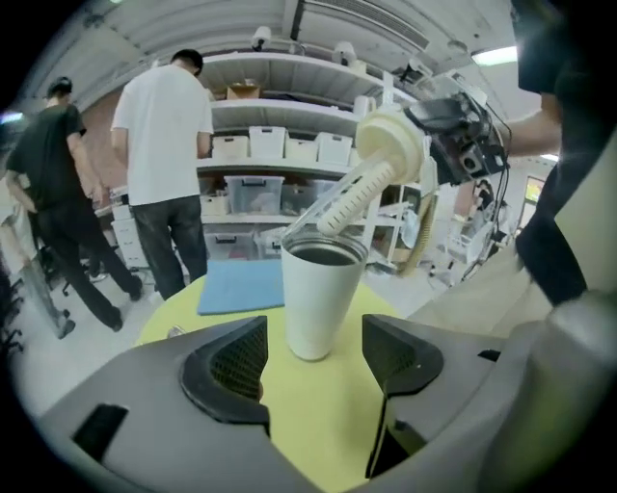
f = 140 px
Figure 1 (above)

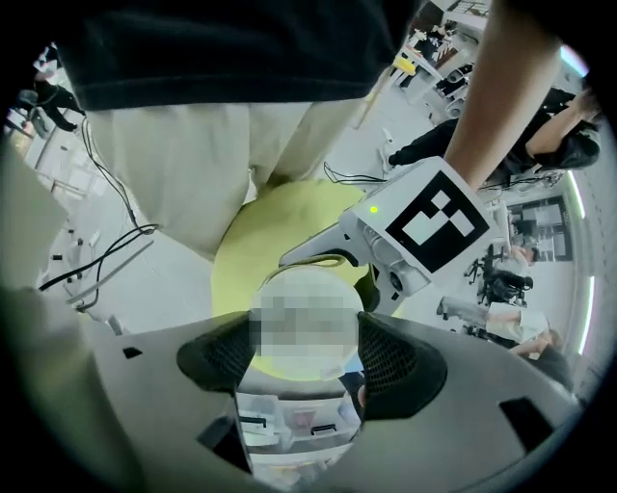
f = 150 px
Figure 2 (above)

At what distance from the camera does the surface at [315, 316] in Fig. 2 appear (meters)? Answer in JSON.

{"result_m": 0.082}

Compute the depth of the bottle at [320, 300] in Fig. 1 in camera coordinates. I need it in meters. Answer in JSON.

{"result_m": 0.125}

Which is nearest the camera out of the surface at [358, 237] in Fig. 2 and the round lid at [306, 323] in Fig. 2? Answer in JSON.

{"result": "round lid at [306, 323] in Fig. 2"}

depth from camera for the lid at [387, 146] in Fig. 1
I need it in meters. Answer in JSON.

{"result_m": 0.118}

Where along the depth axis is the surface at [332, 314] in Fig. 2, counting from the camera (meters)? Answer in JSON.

{"result_m": 0.083}

